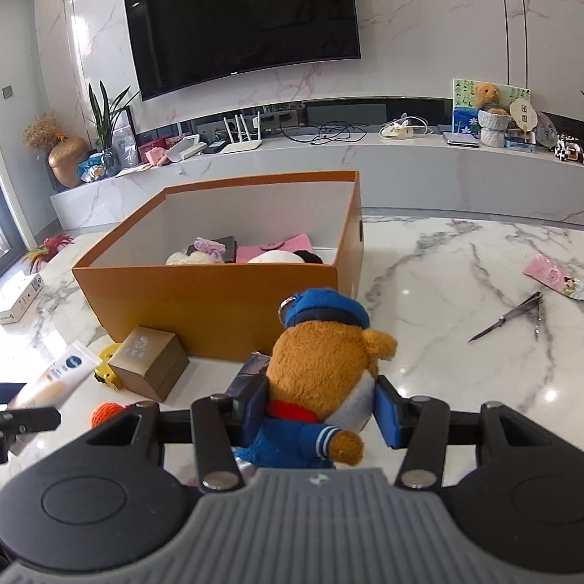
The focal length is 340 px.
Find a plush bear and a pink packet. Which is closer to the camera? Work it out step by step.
Plush bear: at (322, 365), depth ≈ 12.6 cm
Pink packet: at (542, 268), depth ≈ 38.8 cm
Depths: 12.6 < 38.8
Answer: plush bear
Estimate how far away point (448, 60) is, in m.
1.161
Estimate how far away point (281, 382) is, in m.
0.126
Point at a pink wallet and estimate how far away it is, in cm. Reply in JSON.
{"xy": [300, 240], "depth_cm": 45.3}
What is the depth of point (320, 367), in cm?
12.6
